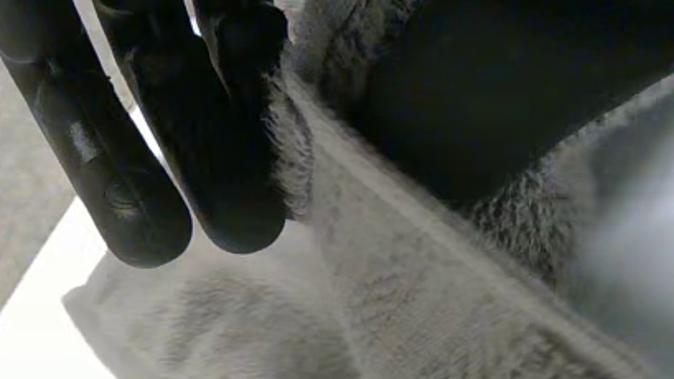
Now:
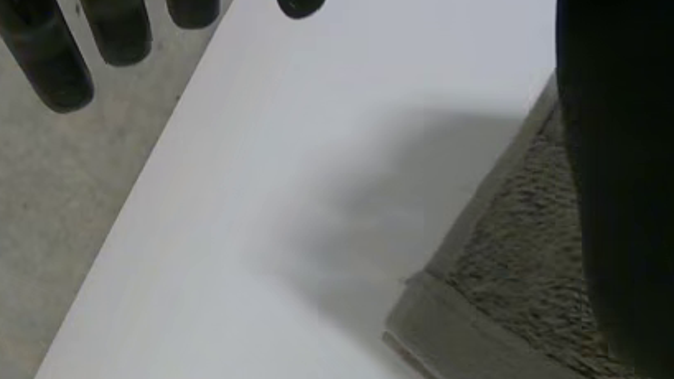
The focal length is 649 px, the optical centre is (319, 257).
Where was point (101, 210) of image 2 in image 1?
out of view
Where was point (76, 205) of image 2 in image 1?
out of view
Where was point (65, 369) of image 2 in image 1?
out of view
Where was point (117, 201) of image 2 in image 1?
out of view
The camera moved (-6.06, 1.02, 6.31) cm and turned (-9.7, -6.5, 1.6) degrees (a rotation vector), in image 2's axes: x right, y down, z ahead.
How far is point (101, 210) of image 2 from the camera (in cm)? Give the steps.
In image 1: out of view, so can't triangulate
Depth ~ 53.9 cm
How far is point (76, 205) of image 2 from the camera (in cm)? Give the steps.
In image 1: out of view, so can't triangulate
Depth ~ 53.0 cm
